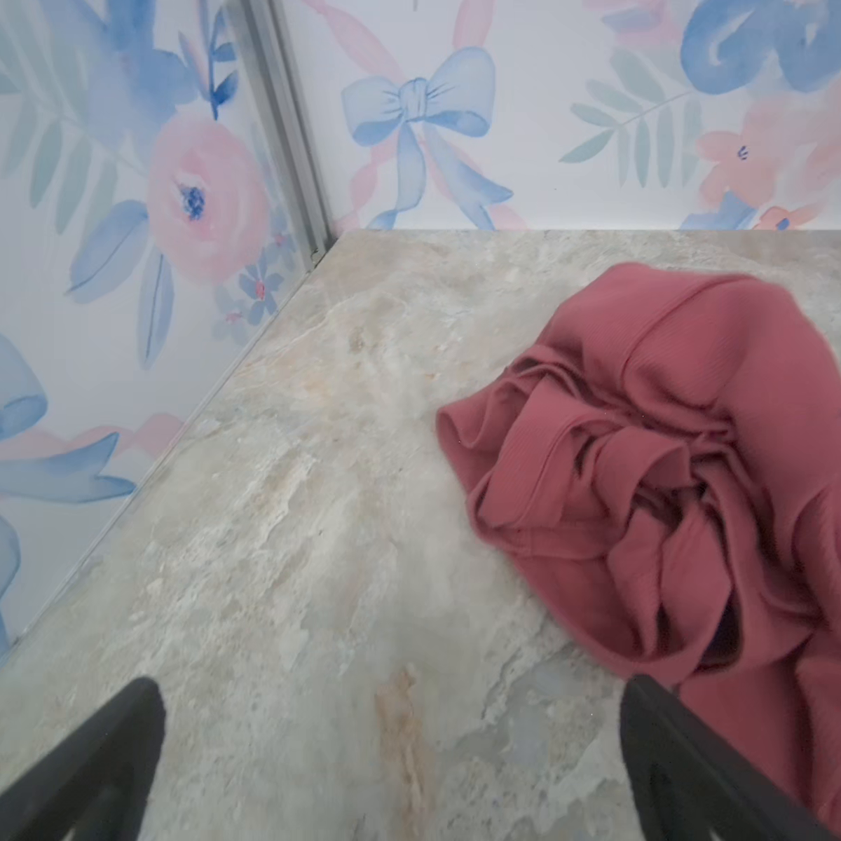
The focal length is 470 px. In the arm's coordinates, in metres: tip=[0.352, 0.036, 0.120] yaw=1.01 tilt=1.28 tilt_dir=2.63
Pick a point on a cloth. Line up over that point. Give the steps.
Cloth: at (713, 510)
Spot straight below the gripper: (440, 810)
Gap right in the image ≈ 0.112 m
Gap up in the image ≈ 0.072 m
Image right, in the arm's axes = (cos(yaw), sin(yaw)) = (cos(1.01), sin(1.01)) = (0.532, 0.847)
Image up, in the arm's axes = (-sin(yaw), cos(yaw)) = (-0.847, 0.532)
Move = gap right × image right + gap up × image up = 0.112 × (0.532, 0.847) + 0.072 × (-0.847, 0.532) = (-0.001, 0.133) m
New position = tip + move = (0.352, 0.036) + (-0.001, 0.133) = (0.351, 0.169) m
Length of the move = √((-0.001)² + 0.133²) = 0.133 m
Lined up to begin with (within 0.02 m)? 0.133 ≥ 0.02, so no
